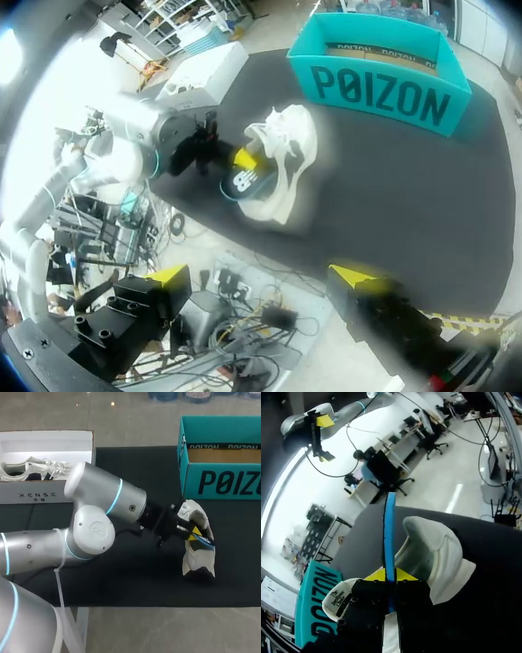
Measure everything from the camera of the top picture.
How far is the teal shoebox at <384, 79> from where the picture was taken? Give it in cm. 26.5
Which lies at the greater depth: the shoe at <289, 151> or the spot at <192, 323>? spot at <192, 323>
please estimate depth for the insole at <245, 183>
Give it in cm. 31.2
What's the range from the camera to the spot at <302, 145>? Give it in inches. 15.1
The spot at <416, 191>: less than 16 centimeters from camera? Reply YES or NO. NO
